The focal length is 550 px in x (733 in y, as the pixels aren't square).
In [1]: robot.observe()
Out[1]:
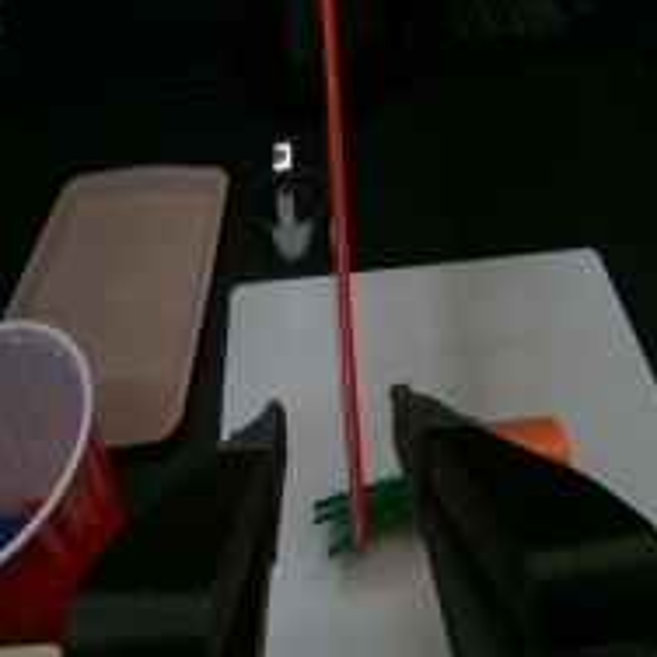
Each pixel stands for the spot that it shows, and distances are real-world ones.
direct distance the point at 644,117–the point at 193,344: 408 mm
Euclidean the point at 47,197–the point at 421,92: 334 mm
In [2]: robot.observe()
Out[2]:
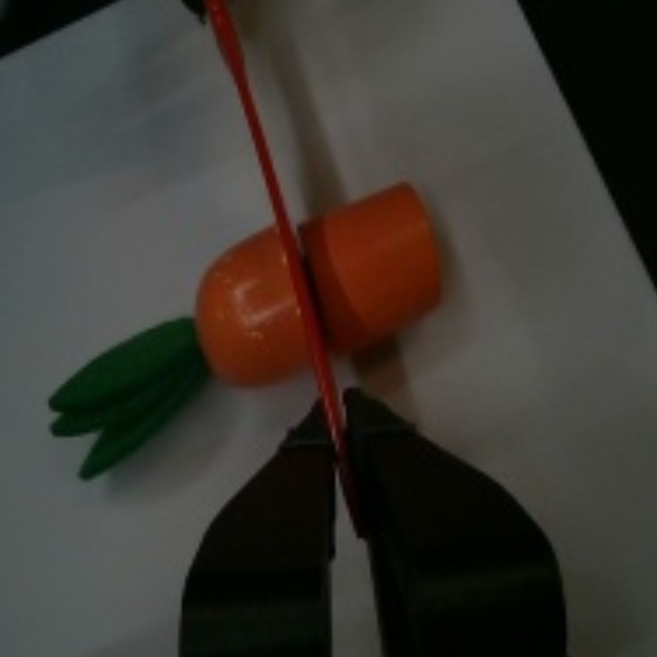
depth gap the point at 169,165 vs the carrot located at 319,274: 52 mm
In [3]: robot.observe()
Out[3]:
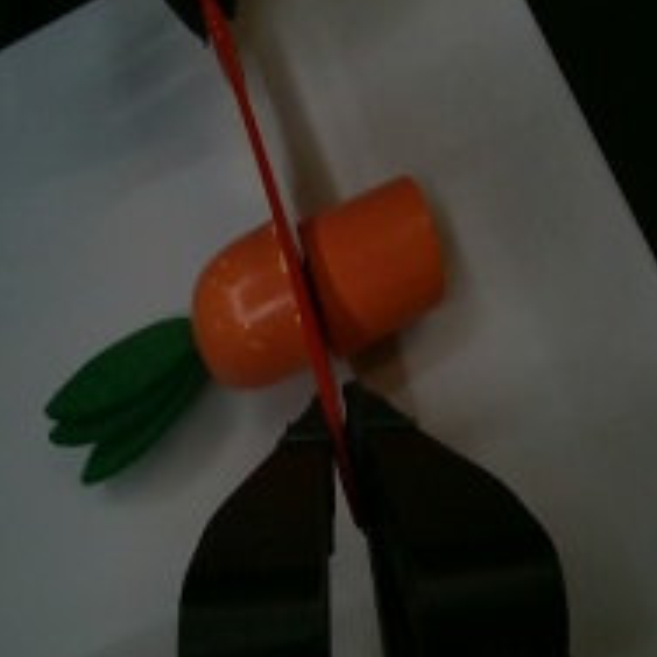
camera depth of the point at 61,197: 202 mm
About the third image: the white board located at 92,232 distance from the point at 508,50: 158 mm
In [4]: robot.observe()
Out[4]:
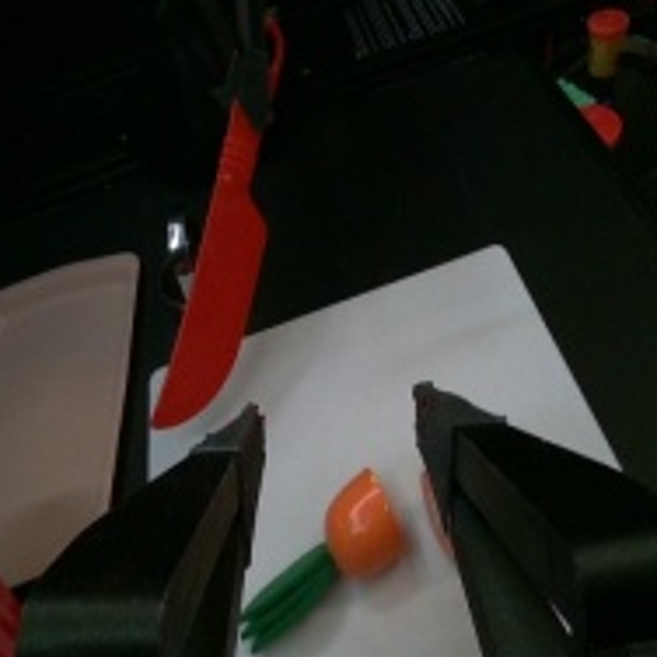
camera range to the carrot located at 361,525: 261 mm
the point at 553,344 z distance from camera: 340 mm
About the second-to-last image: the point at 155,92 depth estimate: 209 mm
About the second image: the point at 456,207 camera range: 198 mm
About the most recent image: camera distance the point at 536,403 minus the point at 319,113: -197 mm
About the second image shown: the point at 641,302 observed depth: 183 mm
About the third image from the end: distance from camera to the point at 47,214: 214 mm
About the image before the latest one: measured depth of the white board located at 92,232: 198 mm
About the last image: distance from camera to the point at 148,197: 493 mm
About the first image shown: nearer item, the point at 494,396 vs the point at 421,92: the point at 494,396
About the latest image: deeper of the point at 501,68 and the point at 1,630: the point at 501,68
